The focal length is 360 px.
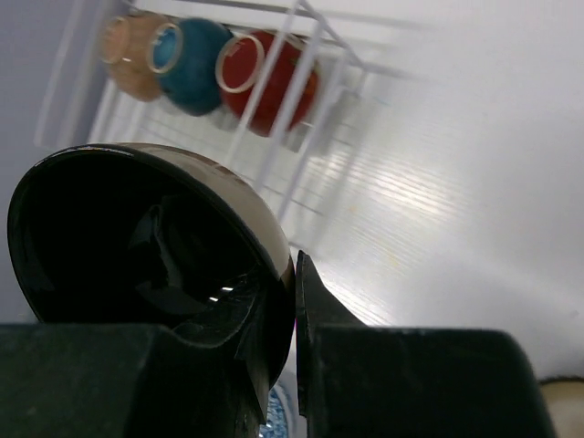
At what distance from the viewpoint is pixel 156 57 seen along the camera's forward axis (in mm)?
431

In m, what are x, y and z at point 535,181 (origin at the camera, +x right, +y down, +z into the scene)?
(0.204, -0.031, 0.307)

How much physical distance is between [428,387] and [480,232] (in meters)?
0.334

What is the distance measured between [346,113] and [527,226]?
0.219 m

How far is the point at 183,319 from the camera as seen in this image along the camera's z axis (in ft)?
0.575

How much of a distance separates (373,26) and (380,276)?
279 mm

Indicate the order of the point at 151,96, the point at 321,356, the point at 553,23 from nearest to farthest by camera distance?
the point at 321,356 → the point at 553,23 → the point at 151,96

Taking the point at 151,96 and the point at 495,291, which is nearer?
the point at 495,291

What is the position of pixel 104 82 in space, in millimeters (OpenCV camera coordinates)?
(-391, -270, 713)

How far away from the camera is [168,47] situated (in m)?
0.419

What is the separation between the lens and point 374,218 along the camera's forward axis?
0.383 meters

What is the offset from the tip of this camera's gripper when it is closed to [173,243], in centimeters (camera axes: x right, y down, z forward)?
(-5.7, -0.6, 2.8)

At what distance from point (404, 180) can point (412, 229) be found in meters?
0.052

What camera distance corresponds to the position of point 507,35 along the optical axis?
1.081 ft

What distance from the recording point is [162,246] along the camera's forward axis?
0.581ft

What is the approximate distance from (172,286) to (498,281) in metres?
0.276

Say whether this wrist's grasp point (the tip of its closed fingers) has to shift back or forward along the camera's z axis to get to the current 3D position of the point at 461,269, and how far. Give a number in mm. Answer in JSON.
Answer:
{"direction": "forward", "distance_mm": 183}

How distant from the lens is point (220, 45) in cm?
42.8

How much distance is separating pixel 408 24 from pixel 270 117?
0.590 ft

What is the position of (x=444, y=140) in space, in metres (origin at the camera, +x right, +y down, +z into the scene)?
(0.143, -0.075, 0.351)

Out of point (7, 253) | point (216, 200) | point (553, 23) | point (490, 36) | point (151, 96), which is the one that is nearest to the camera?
point (216, 200)

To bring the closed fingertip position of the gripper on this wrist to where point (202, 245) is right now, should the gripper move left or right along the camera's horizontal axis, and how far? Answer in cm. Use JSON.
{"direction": "left", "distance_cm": 4.3}

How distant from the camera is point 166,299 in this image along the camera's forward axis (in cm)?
17.8

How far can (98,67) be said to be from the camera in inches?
28.63

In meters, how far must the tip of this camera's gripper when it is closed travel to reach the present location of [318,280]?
0.042

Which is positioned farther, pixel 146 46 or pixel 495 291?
pixel 146 46
